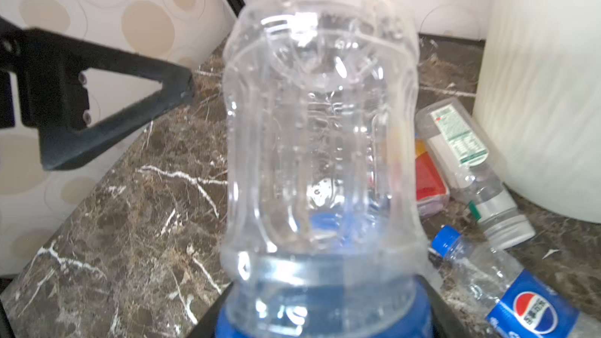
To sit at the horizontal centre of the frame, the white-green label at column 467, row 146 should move left.
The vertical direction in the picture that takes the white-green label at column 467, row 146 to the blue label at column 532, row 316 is down.
